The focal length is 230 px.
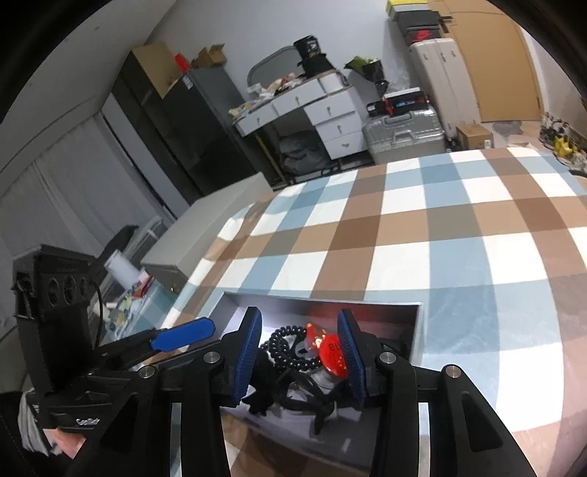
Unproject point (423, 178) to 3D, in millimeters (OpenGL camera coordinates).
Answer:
(195, 120, -304)

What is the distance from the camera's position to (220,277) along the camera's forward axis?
0.379 metres

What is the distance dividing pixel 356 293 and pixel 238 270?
0.705 ft

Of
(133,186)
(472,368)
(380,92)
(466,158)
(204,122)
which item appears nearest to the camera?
(472,368)

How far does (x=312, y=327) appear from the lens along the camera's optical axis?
6.93 inches

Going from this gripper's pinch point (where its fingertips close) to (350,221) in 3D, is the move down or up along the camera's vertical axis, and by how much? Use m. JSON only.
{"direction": "up", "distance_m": 0.084}

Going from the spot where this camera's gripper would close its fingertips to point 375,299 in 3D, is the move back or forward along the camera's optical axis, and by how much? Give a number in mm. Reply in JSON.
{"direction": "forward", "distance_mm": 74}

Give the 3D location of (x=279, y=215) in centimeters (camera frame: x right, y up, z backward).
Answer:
(-4.1, 7.9, -44.6)

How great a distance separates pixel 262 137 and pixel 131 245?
146.9cm

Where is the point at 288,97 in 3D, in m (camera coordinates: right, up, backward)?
(-0.079, 1.103, -1.301)

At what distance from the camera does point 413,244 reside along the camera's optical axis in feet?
0.746

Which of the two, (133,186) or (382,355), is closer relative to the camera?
(382,355)

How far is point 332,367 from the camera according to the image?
0.145m

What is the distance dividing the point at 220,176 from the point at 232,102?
76.4 cm

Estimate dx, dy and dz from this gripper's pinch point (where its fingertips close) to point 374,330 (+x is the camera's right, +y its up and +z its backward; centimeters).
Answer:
(5.0, -1.6, -1.6)

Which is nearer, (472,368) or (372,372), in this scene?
(372,372)

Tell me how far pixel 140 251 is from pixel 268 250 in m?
1.500

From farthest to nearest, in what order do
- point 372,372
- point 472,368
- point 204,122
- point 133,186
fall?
point 133,186 > point 204,122 > point 472,368 > point 372,372

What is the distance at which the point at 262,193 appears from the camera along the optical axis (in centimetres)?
61.1

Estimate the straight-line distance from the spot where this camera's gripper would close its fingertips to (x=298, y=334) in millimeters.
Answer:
66

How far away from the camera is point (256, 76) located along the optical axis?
5.073 feet

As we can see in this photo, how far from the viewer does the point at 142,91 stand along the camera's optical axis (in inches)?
59.49

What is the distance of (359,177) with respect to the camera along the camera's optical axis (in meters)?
0.407

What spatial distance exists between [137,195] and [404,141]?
134.00 inches

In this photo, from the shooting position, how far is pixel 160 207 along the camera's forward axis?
2.776 m

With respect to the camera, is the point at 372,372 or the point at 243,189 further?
the point at 243,189

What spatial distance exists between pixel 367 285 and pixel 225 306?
144 millimetres
